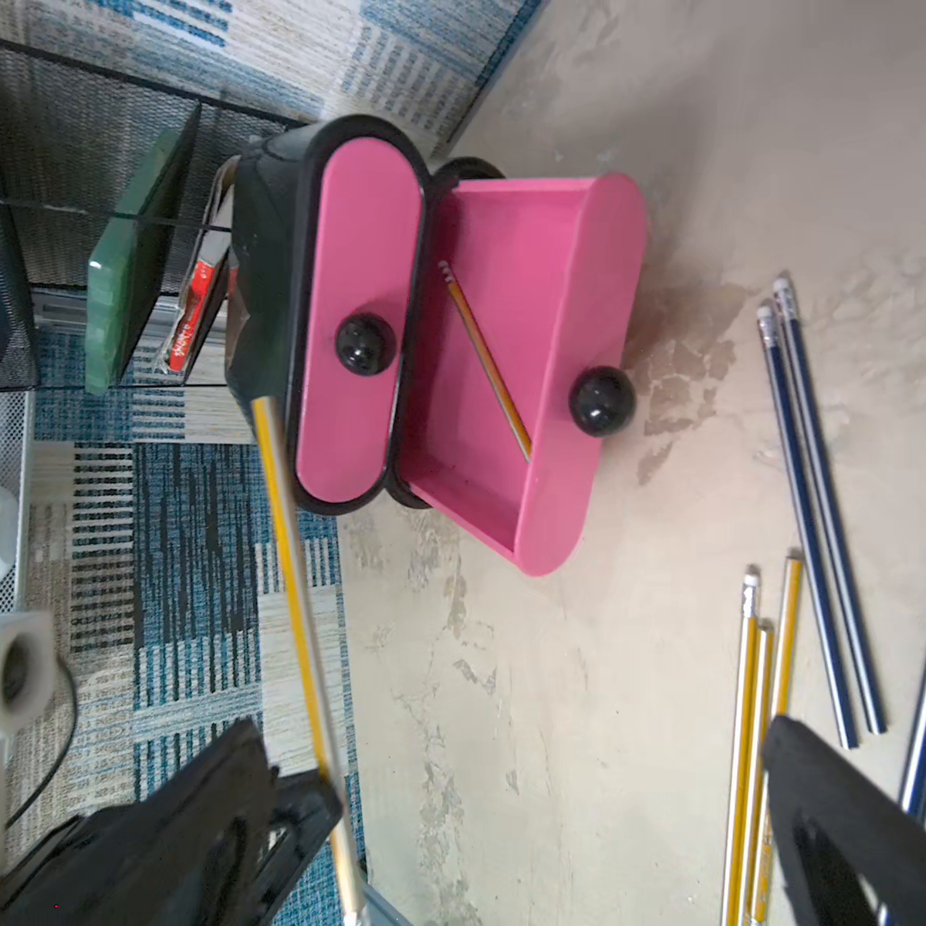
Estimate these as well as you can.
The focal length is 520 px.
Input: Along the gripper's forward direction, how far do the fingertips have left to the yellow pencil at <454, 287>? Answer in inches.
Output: Close to 11.3 in.
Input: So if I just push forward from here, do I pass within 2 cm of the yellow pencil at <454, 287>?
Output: no
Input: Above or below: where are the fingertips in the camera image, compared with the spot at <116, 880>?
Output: The fingertips appear above the spot at <116, 880> in the camera image.
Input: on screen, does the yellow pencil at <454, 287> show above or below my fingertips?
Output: The yellow pencil at <454, 287> appears above the fingertips in the photo.
